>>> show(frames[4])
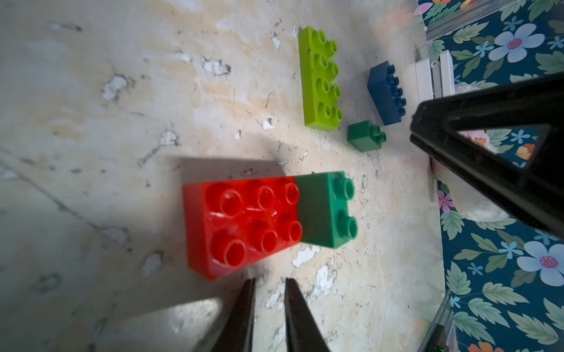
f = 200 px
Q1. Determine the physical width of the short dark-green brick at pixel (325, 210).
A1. approximately 1.0 inches

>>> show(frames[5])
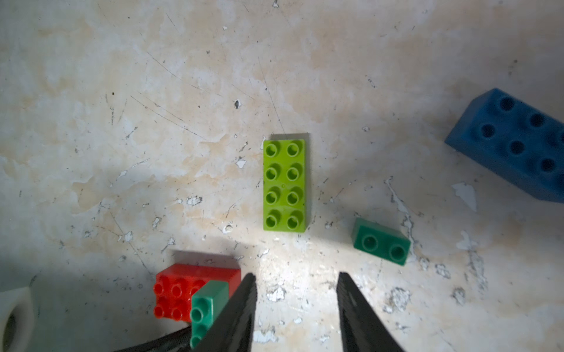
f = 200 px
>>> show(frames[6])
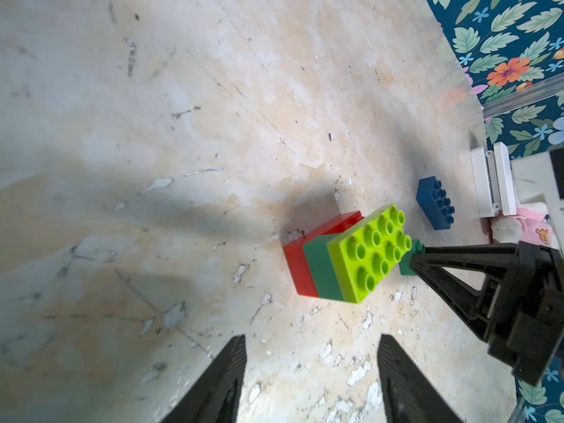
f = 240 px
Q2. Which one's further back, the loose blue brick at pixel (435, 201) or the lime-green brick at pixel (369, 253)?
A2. the loose blue brick

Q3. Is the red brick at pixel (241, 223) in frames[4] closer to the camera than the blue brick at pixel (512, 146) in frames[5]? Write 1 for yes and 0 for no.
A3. 1

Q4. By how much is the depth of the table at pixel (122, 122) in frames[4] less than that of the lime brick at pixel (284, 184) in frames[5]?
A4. 3.0 inches

